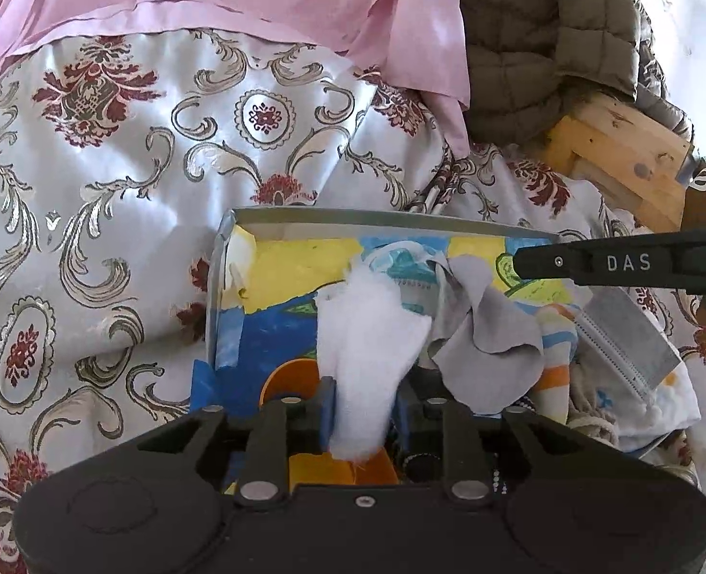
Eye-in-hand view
(1) Which of these two is further from the camera: pixel x=336, y=6, pixel x=409, y=299?
Solution: pixel x=336, y=6
(2) How far does the camera sit from pixel x=373, y=182 in centimetres? Roughly is fine.
Solution: ~34cm
(3) what is the distance from camera to pixel x=539, y=142 minus the distance to pixel x=186, y=252
Measure in centimetres. Roughly is fine.
Solution: ~27cm
(4) distance camera pixel x=305, y=305
Measure in centimetres. Roughly is fine.
Solution: ~25cm
(5) What's the camera's distance to pixel x=245, y=218 in centimetres? Roughly is fine.
Solution: ~26cm
